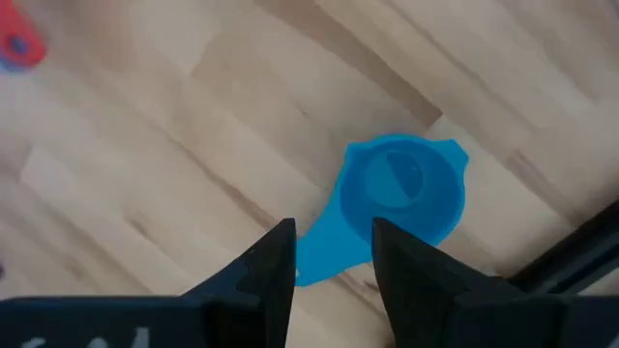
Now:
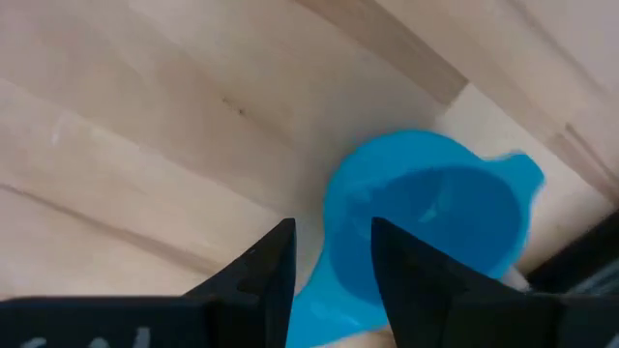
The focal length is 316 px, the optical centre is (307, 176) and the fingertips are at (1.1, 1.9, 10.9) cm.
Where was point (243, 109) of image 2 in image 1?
[305, 112]
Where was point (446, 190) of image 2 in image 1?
[422, 179]
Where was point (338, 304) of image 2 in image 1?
[343, 235]
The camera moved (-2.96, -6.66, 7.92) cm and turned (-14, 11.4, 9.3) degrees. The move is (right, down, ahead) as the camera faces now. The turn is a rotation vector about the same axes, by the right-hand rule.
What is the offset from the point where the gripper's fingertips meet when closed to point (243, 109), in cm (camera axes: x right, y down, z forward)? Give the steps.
Match in image 1: (305, 112)
Lens distortion: small
Without the rotation = (305, 112) rotated by (14, -11.4, -9.3) degrees = (220, 30)
Shift in y = 30 - 109 = -79 px
Pixels from centre = 30 - 176 = -146 px
Depth = (focal length * move down - pixels from centre * move ahead) / shift = (316 * (-6.66) - (-146) * 7.92) / (-79) = (-2104.56 - (-1156.32)) / (-79) = -948.24 / (-79) = 12.0 cm
Right of the camera = (x - centre x) * depth / focal length = (243 - 307) * 12.0 / 316 = -2.4 cm
Down from the camera = (y - centre y) * depth / focal length = (109 - 176) * 12.0 / 316 = -2.5 cm
From the fingertips = (right, down, depth) - fingertips = (-2.4, -2.5, 12.0) - (1.1, 1.9, 10.9) = (-3.5, -4.4, 1.1) cm
Would closing now pinch that exact spot? no
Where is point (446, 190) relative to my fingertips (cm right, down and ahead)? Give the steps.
Match in image 1: (422, 179)
Lens distortion: small
Without the rotation = (422, 179) rotated by (14, -11.4, -9.3) degrees = (350, 89)
Shift in y = 89 - 190 = -101 px
Pixels from centre = 89 - 176 = -87 px
Depth = (focal length * move down - pixels from centre * move ahead) / shift = (316 * (-6.66) - (-87) * 7.92) / (-101) = (-2104.56 - (-689.04)) / (-101) = -1415.52 / (-101) = 14.0 cm
Right of the camera = (x - centre x) * depth / focal length = (446 - 307) * 14.0 / 316 = 6.2 cm
Down from the camera = (y - centre y) * depth / focal length = (190 - 176) * 14.0 / 316 = 0.6 cm
From the fingertips = (right, down, depth) - fingertips = (6.2, 0.6, 14.0) - (1.1, 1.9, 10.9) = (5.1, -1.3, 3.1) cm
Would closing now pinch that exact spot? no
